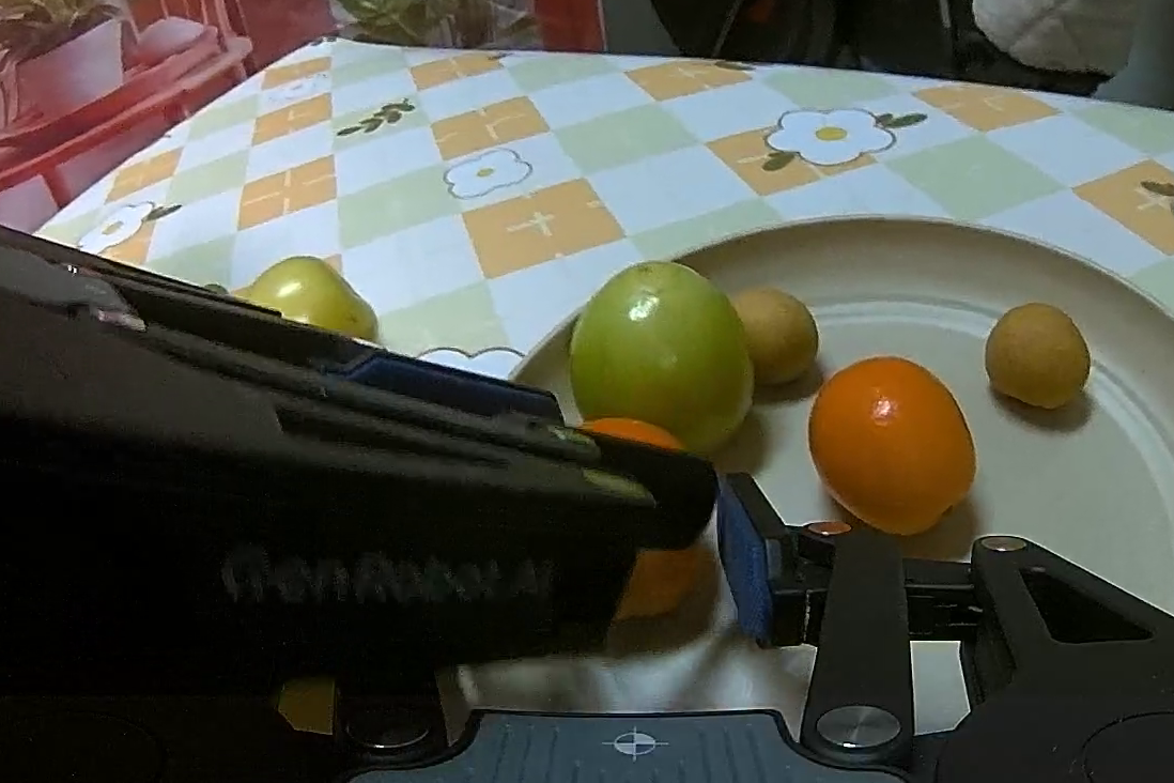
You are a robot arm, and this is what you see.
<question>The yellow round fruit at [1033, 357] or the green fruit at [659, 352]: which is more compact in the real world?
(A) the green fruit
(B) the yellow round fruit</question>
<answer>B</answer>
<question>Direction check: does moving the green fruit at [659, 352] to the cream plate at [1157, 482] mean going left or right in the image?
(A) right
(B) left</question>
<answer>A</answer>
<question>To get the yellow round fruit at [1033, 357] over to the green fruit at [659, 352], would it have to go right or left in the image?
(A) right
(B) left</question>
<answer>B</answer>
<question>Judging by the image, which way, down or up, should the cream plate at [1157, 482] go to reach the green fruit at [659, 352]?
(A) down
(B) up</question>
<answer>B</answer>
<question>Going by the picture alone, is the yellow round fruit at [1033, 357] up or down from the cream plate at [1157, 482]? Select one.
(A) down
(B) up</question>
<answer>B</answer>
